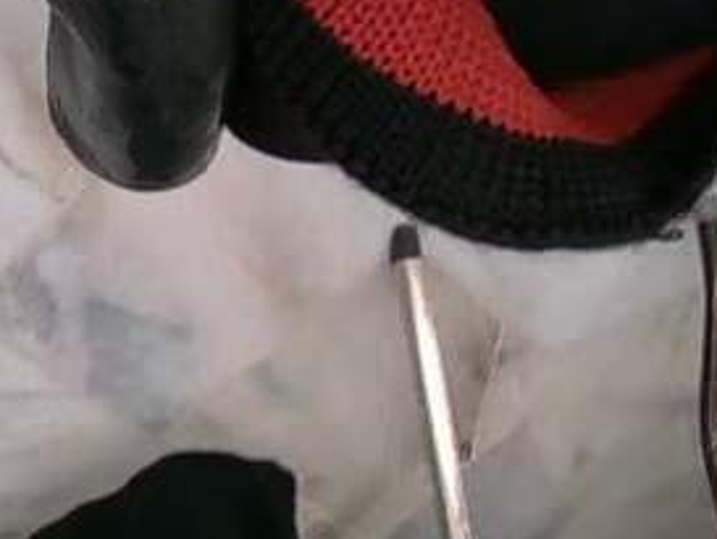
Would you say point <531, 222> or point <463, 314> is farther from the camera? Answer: point <463, 314>
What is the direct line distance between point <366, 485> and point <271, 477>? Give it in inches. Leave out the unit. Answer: 16.9
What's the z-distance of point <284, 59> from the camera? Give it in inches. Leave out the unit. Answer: 2.6
